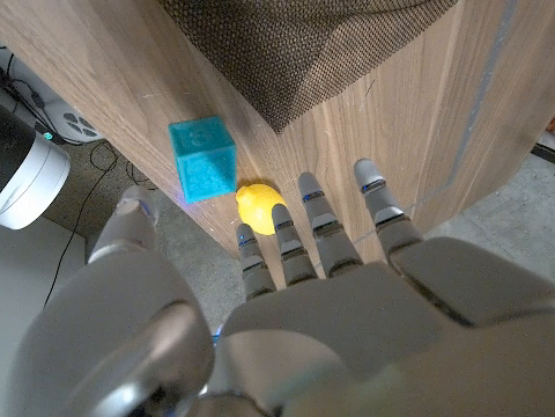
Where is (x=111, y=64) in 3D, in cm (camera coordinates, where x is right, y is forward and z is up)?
(-13.5, 19.7, 10.8)

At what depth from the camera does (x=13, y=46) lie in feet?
0.533

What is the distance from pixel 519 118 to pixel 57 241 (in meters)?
1.850

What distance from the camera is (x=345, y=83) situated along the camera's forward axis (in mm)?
319

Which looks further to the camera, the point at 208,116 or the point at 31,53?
the point at 208,116

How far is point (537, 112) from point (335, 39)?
1.908ft

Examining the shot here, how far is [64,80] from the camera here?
188 millimetres

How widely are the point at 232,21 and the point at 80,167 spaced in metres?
1.364

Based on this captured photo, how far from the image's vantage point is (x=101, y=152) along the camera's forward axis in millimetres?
1194

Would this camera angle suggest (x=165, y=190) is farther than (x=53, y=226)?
No

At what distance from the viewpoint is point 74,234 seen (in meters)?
1.384

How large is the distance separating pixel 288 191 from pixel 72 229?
158.0cm

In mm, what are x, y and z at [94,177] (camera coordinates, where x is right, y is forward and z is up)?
(-971, 1255, 149)

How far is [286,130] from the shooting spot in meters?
0.326

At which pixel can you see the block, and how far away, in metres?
[201,158], 0.232 metres

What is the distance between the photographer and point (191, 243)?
1270 mm

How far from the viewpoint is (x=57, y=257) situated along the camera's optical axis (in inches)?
47.98

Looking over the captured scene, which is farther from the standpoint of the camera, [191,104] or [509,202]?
[509,202]
